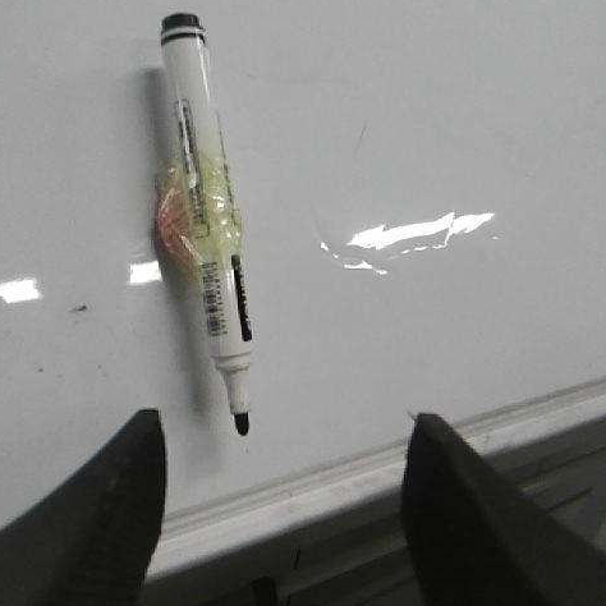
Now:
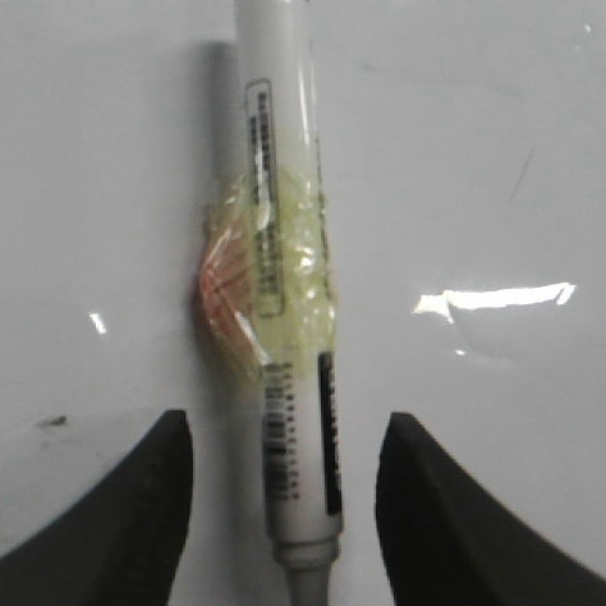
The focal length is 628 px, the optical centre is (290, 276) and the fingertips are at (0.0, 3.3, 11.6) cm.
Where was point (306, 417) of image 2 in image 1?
[227, 290]
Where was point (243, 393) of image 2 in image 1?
[191, 287]
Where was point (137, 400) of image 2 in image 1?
[128, 294]
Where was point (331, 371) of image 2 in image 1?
[240, 265]
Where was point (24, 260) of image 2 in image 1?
[47, 215]
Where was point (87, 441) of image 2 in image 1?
[100, 318]
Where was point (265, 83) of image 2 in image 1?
[185, 101]
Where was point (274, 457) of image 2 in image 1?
[211, 313]
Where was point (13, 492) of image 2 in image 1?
[61, 349]
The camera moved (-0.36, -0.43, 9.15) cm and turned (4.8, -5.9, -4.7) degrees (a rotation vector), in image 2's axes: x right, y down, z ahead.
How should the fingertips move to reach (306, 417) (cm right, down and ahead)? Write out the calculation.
Same point in image 1: (227, 290)
Lens distortion: small
Corrected for the turn = (227, 290) rotated by (-4.8, 5.9, 4.7) degrees = (289, 340)
Parallax in y = 340 - 417 = -77 px
Pixels from centre = 340 - 276 = 64 px
Depth = (focal length · move down - pixels from centre · move ahead) / parallax = (628 · (-0.43) - 64 · 9.15) / (-77) = (-270.04 - 585.6) / (-77) = -855.64 / (-77) = 11.1 cm
Right of the camera = (x - centre x) · depth / focal length = (306 - 290) · 11.1 / 628 = 0.3 cm
Down from the camera = (y - centre y) · depth / focal length = (417 - 276) · 11.1 / 628 = 2.5 cm
Offset = (right, down, depth) - fingertips = (0.3, 2.5, 11.1) - (0.0, 3.3, 11.6) = (0.3, -0.8, -0.5) cm
Would closing now pinch that exact spot? yes
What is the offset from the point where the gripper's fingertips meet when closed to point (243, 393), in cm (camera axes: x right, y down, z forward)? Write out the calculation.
Same point in image 1: (191, 287)
Lens distortion: small
Corrected for the turn = (191, 287) rotated by (-4.8, 5.9, 4.7) degrees = (253, 334)
Parallax in y = 334 - 393 = -59 px
Pixels from centre = 334 - 276 = 58 px
Depth = (focal length · move down - pixels from centre · move ahead) / parallax = (628 · (-0.43) - 58 · 9.15) / (-59) = (-270.04 - 530.7) / (-59) = -800.74 / (-59) = 13.6 cm
Right of the camera = (x - centre x) · depth / focal length = (243 - 290) · 13.6 / 628 = -1.0 cm
Down from the camera = (y - centre y) · depth / focal length = (393 - 276) · 13.6 / 628 = 2.5 cm
Offset = (right, down, depth) - fingertips = (-1.0, 2.5, 13.6) - (0.0, 3.3, 11.6) = (-1.0, -0.8, 2.0) cm
Would closing now pinch that exact spot? no
